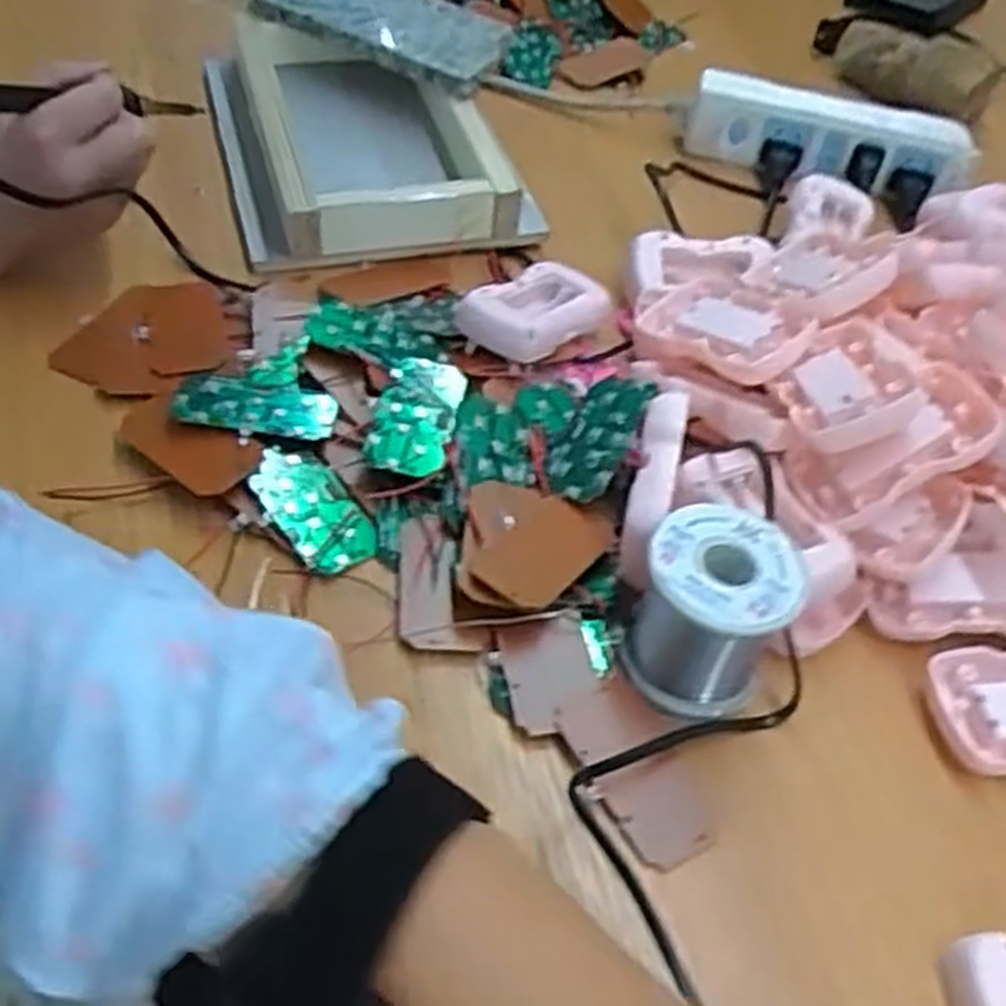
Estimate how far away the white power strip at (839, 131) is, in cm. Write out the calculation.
Edges: (688, 107), (972, 168)
Real size ≈ 20.0 cm
Apparent size = √((972 - 688)² + (168 - 107)²) = 290 px
Focal length ≈ 1050 px
Depth = focal length · real size / apparent size = 1050 · 20.0 / 290 = 72.4 cm
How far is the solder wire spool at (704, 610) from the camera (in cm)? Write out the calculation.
Edges: (714, 503), (714, 717)
Real size ≈ 8.8 cm
Apparent size = 717 - 503 = 214 px
Depth = focal length · real size / apparent size = 1050 · 8.8 / 214 = 43.2 cm
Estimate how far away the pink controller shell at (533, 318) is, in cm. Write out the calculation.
Edges: (469, 340), (600, 284)
Real size ≈ 7.6 cm
Apparent size = √((600 - 469)² + (340 - 284)²) = 142 px
Depth = focal length · real size / apparent size = 1050 · 7.6 / 142 = 56.2 cm
